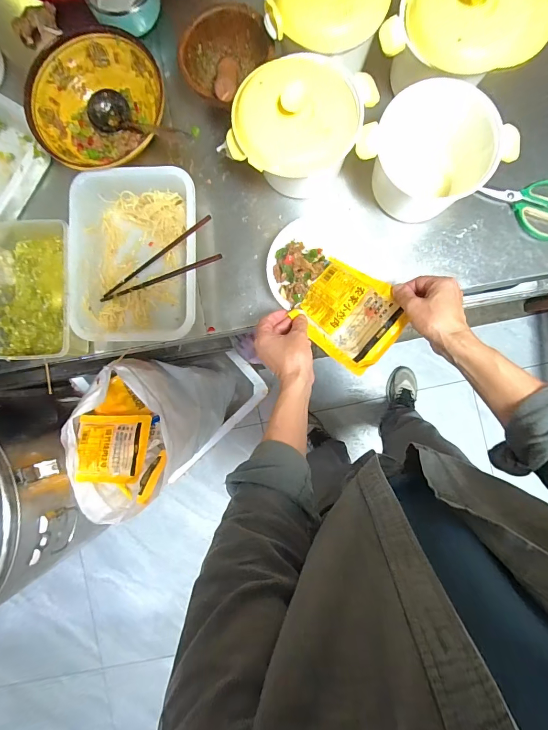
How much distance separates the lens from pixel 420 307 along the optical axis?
46.4 cm

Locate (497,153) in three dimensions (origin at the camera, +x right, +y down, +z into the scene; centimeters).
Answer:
(31.7, -30.1, 51.2)

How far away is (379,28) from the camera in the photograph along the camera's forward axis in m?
0.529

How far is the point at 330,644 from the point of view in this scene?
23.3 centimetres

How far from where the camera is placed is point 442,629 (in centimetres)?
21.2

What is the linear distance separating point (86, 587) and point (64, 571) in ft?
0.360

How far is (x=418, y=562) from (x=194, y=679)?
0.179m

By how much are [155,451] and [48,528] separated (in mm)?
237

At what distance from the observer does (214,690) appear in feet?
0.759

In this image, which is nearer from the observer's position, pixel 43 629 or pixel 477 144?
pixel 477 144

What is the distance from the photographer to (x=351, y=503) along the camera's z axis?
14.95 inches

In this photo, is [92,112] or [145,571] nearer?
[92,112]

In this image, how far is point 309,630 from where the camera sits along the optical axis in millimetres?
244

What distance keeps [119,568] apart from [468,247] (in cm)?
159.0

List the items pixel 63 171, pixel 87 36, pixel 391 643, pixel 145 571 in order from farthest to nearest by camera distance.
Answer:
pixel 145 571 > pixel 63 171 > pixel 87 36 > pixel 391 643

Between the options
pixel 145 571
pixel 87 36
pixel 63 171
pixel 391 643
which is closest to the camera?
pixel 391 643

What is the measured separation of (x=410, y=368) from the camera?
1370 millimetres

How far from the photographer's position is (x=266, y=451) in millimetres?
426

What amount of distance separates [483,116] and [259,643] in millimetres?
674

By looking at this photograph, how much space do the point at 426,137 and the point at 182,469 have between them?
1.055 meters

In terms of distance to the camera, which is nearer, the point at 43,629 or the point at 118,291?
the point at 118,291

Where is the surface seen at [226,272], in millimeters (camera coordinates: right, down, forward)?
(-89, -173, 673)

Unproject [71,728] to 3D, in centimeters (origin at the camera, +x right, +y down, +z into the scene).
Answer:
(-85.2, 152.6, 151.6)
